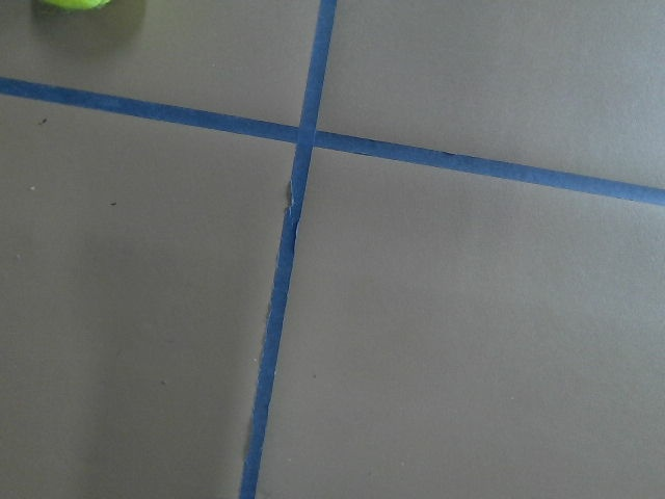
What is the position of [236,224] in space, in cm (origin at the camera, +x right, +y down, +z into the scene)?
(-6.0, -1.5, 29.8)

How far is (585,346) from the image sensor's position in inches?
12.08

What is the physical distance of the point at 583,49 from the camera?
0.976ft

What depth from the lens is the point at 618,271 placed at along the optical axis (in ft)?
1.001

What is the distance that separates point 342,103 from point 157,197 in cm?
12.8

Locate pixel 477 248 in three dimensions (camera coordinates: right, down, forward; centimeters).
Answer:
(9.0, 0.1, 30.2)

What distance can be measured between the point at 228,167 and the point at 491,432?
9.34 inches

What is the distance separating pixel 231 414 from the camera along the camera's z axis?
0.304m

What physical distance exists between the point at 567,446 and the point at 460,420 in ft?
0.237

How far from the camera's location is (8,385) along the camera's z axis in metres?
0.299

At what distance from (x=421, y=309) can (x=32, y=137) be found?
0.262 meters

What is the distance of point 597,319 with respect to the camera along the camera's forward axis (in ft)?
1.005

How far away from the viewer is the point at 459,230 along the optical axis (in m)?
0.301

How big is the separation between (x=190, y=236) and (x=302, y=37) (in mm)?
140

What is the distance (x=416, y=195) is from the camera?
300 millimetres

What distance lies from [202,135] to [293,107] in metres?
0.059

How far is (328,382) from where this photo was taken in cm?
30.4

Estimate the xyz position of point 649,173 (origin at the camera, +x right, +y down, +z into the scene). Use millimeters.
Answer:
(199, -47, 302)
